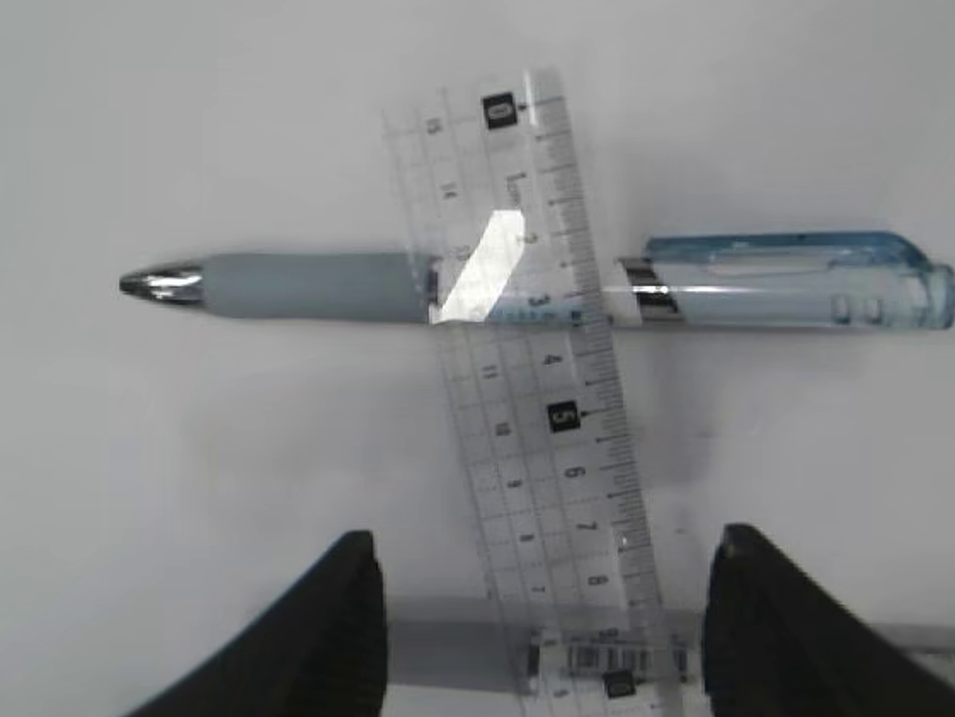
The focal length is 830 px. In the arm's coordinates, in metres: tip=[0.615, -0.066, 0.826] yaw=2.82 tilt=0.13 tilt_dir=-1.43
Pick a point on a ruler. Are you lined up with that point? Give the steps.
Ruler: pixel (554, 441)
Spot straight below the gripper: (546, 470)
Error right in the picture ≈ 0.002 m
Error up in the picture ≈ 0.005 m
Picture right, in the arm's axes = (cos(yaw), sin(yaw)) = (cos(2.82), sin(2.82)) = (-0.949, 0.316)
Picture up, in the arm's axes = (-sin(yaw), cos(yaw)) = (-0.316, -0.949)
Move = error right × picture right + error up × picture up = 0.002 × (-0.949, 0.316) + 0.005 × (-0.316, -0.949) = (-0.003, -0.004) m
New position = tip + move = (0.615, -0.066) + (-0.003, -0.004) = (0.612, -0.070) m
Distance to move = √((-0.003)² + (-0.004)²) = 0.005 m
Lined up (within 0.02 m)? 0.005 < 0.02, so yes
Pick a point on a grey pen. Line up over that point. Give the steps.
Grey pen: pixel (492, 656)
Spot straight below the gripper: (546, 470)
Error right in the picture ≈ -0.009 m
Error up in the picture ≈ -0.034 m
Picture right, in the arm's axes = (cos(yaw), sin(yaw)) = (cos(2.82), sin(2.82)) = (-0.949, 0.316)
Picture up, in the arm's axes = (-sin(yaw), cos(yaw)) = (-0.316, -0.949)
Move = error right × picture right + error up × picture up = -0.009 × (-0.949, 0.316) + (-0.034) × (-0.316, -0.949) = (0.019, 0.029) m
New position = tip + move = (0.615, -0.066) + (0.019, 0.029) = (0.634, -0.037) m
Distance to move = √(0.019² + 0.029²) = 0.035 m
Lined up to begin with (within 0.02 m)? 0.035 ≥ 0.02, so no
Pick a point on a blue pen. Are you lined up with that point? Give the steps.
Blue pen: pixel (366, 288)
Spot straight below the gripper: (546, 470)
Error right in the picture ≈ -0.030 m
Error up in the picture ≈ 0.032 m
Picture right, in the arm's axes = (cos(yaw), sin(yaw)) = (cos(2.82), sin(2.82)) = (-0.949, 0.316)
Picture up, in the arm's axes = (-sin(yaw), cos(yaw)) = (-0.316, -0.949)
Move = error right × picture right + error up × picture up = -0.030 × (-0.949, 0.316) + 0.032 × (-0.316, -0.949) = (0.018, -0.040) m
New position = tip + move = (0.615, -0.066) + (0.018, -0.040) = (0.633, -0.106) m
Distance to move = √(0.018² + (-0.040)²) = 0.044 m
Lined up (within 0.02 m)? 0.044 ≥ 0.02, so no
